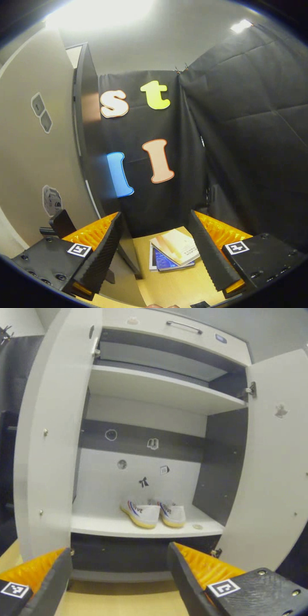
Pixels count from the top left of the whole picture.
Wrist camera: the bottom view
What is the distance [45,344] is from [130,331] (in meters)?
0.42

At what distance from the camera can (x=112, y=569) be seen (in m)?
0.55

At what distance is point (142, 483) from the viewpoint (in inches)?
29.74

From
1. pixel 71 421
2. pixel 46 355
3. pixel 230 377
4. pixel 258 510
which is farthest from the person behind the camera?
pixel 230 377

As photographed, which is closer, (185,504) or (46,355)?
(46,355)

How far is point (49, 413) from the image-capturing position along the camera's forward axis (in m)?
0.17

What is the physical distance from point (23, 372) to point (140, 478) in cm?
92.4

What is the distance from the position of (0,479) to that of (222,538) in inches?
42.14

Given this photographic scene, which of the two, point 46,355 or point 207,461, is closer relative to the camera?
point 46,355

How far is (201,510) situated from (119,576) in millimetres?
452

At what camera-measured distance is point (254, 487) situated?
46.9 cm

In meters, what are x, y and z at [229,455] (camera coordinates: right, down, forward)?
(0.278, -0.025, 0.623)

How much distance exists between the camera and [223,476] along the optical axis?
0.64 metres

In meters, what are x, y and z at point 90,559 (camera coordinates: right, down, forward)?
(-0.223, 0.426, 0.564)

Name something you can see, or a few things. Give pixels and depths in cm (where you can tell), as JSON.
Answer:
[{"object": "shoe cabinet", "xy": [164, 391], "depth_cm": 54.4}, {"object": "dark handle", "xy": [184, 324]}]

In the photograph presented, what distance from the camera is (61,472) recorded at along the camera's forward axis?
260 mm

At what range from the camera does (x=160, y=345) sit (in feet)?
1.58

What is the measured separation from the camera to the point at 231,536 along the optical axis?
51.1 centimetres
